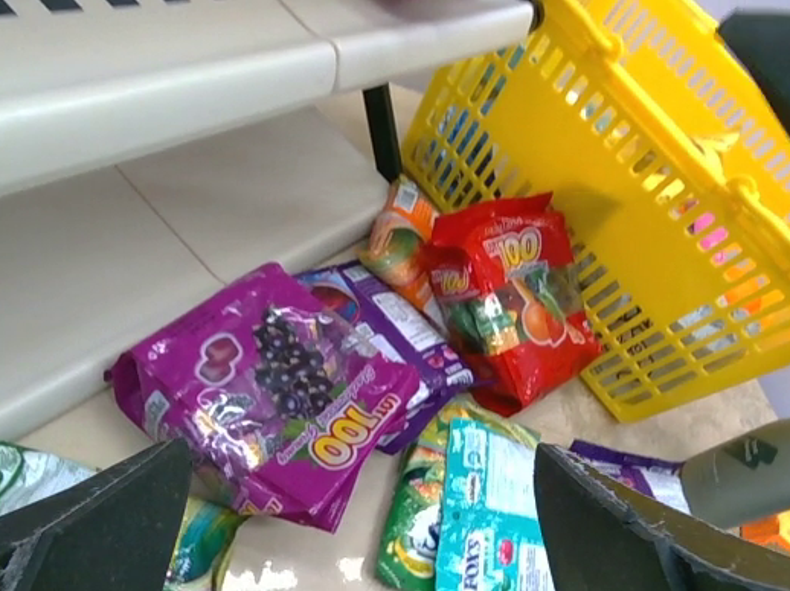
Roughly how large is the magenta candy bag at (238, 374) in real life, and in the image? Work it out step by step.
Real span ≈ 14.1 cm
Endpoints: (171, 323), (359, 468)
Apparent span = √((359 − 171)² + (468 − 323)²) = 237 px
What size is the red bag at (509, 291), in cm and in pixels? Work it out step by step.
Real span ≈ 17.1 cm
Endpoints: (483, 202), (540, 397)
Apparent span = √((540 − 483)² + (397 − 202)²) = 203 px
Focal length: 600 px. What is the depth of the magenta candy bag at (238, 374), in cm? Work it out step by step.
Distance from the camera = focal length × real span ÷ apparent span = 600 × 14.1 ÷ 237 = 35.7 cm
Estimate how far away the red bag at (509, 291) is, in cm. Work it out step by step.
Distance from the camera = focal length × real span ÷ apparent span = 600 × 17.1 ÷ 203 = 50.5 cm
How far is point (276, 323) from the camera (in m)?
0.389
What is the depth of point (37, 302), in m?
0.358
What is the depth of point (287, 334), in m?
0.389
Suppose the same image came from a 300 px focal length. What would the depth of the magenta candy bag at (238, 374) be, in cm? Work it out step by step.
Distance from the camera = focal length × real span ÷ apparent span = 300 × 14.1 ÷ 237 = 17.8 cm
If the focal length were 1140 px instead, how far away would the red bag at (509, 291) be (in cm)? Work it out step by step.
Distance from the camera = focal length × real span ÷ apparent span = 1140 × 17.1 ÷ 203 = 96.0 cm
